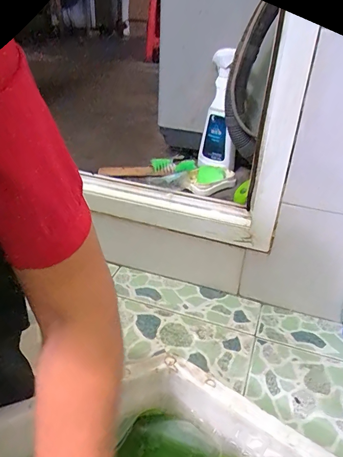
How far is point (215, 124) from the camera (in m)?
0.749
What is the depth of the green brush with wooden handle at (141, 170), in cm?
80.5
